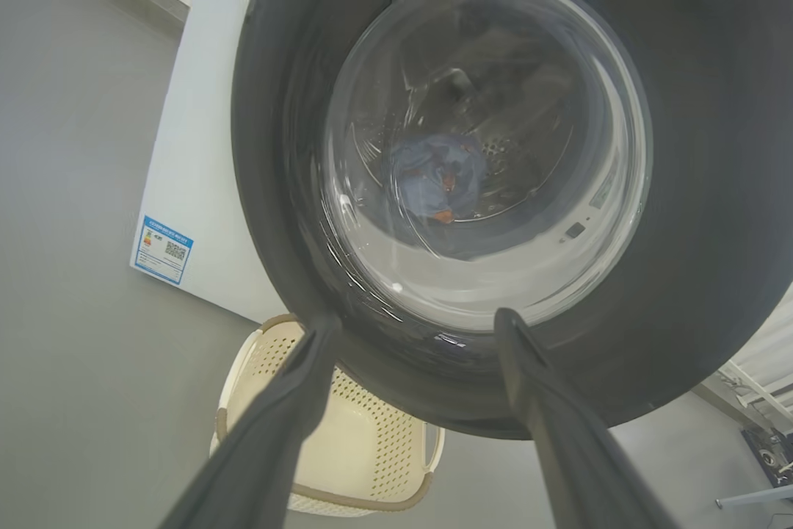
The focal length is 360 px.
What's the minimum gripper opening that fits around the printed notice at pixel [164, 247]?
Roughly 0.07 m
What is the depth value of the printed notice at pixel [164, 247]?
Roughly 0.50 m
